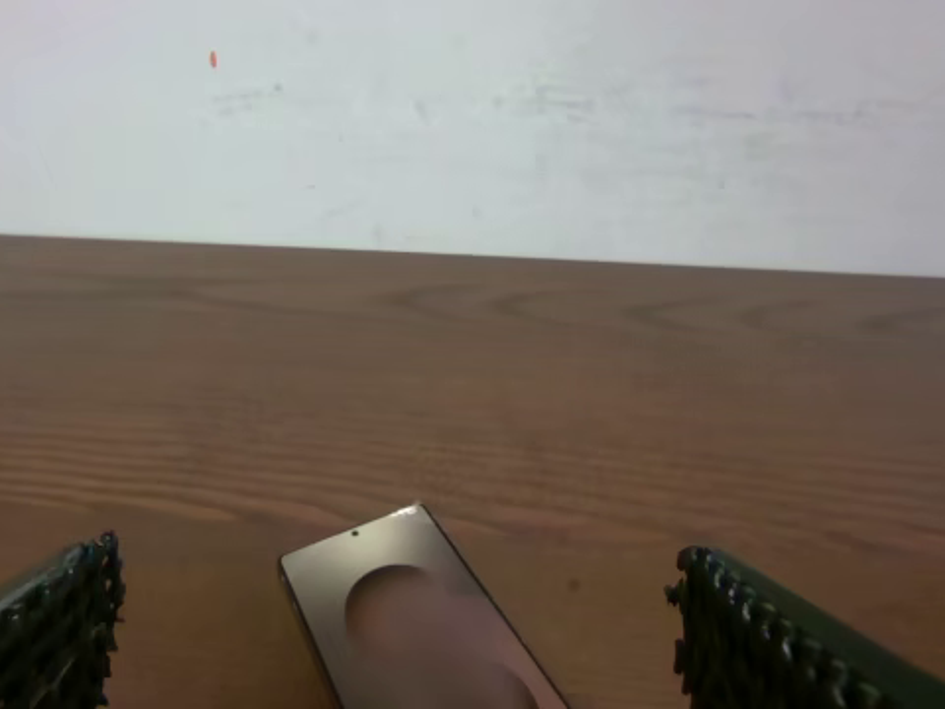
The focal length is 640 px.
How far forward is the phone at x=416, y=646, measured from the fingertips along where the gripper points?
approximately 10.7 cm
